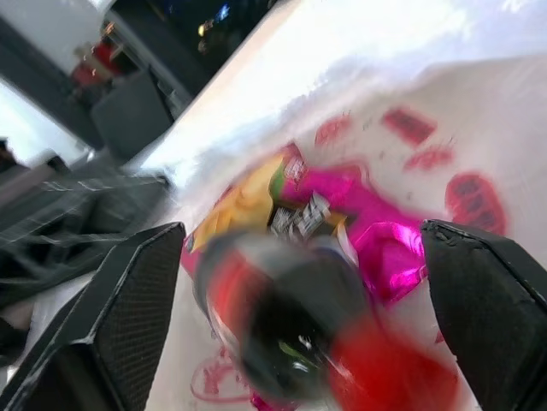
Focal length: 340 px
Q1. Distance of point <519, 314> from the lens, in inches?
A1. approximately 2.4 in

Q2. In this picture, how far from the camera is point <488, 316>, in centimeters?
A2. approximately 6.8 cm

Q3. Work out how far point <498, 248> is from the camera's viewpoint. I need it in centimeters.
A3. approximately 7.2 cm

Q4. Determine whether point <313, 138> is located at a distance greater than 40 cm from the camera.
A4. no

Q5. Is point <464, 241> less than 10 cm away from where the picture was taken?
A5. yes

